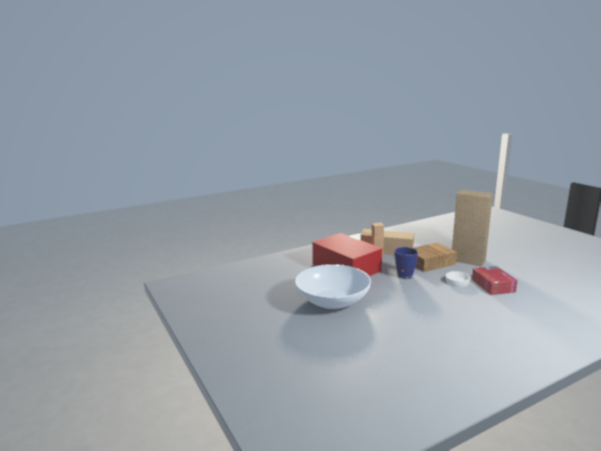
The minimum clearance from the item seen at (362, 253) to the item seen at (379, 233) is 5.3 cm.
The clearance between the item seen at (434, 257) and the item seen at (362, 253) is 9.7 cm.
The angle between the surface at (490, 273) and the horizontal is 1 deg.
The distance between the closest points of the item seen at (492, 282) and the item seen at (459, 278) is 1.3 cm.
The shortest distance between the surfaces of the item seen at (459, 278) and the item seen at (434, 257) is 6.1 cm.
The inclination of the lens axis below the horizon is 19 deg.
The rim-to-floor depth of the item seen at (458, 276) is 1.5 cm.
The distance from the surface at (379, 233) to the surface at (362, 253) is 14.6 cm.
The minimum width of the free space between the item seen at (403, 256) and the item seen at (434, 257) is 3.1 cm.
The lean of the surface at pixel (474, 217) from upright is 0 deg.
